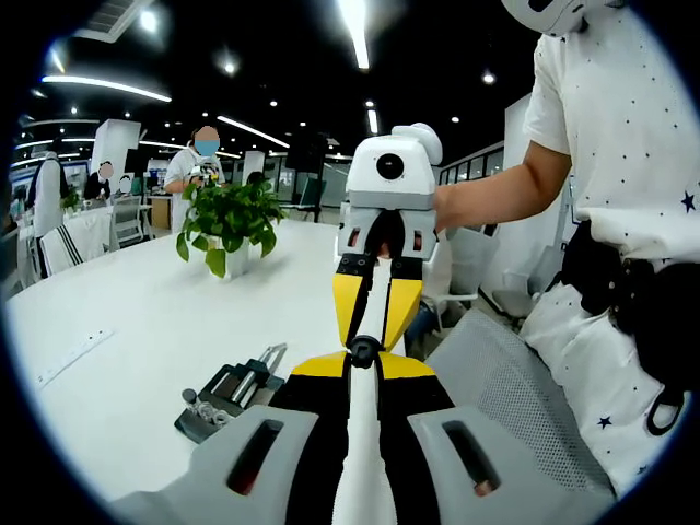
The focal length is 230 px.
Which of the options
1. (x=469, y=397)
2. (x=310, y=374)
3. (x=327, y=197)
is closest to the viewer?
(x=310, y=374)

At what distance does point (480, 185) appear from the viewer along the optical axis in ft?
0.913

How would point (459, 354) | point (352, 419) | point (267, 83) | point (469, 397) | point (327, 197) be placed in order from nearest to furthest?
point (469, 397), point (352, 419), point (459, 354), point (267, 83), point (327, 197)

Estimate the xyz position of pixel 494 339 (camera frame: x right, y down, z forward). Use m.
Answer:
(0.182, 0.110, 0.248)

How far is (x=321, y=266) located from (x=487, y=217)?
26.72 inches

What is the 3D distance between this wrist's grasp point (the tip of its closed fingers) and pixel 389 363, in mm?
26

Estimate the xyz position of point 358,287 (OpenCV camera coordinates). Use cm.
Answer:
(0.2, 2.1, 15.3)

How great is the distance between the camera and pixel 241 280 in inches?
25.46

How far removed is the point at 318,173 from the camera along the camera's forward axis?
1.968 meters

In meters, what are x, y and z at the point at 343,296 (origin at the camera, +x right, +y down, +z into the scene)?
(-0.008, 0.027, 0.150)

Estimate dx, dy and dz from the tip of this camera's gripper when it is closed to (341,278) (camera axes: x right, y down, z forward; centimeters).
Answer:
(-1.3, -4.3, 4.5)

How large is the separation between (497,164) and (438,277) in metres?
3.444

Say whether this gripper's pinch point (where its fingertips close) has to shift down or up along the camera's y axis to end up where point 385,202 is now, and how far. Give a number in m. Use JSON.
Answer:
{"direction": "up", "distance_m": 0.106}

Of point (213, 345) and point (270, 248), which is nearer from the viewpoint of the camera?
point (213, 345)

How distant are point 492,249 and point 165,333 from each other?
154.8cm

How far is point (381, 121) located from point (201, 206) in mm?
4821

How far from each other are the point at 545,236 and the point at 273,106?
5.006m

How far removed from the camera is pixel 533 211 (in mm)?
278

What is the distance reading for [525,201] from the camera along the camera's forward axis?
26.8cm

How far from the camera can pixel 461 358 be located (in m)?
0.282

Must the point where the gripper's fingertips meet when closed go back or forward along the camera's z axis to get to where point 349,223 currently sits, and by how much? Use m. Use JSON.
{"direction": "forward", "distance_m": 0.090}

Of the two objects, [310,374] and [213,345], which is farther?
[213,345]

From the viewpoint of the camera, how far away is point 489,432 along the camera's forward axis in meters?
0.045

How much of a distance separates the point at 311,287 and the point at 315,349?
29.6 centimetres

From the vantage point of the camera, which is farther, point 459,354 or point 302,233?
point 302,233

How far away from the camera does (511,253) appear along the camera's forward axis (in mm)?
2090

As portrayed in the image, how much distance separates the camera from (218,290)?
0.557 m
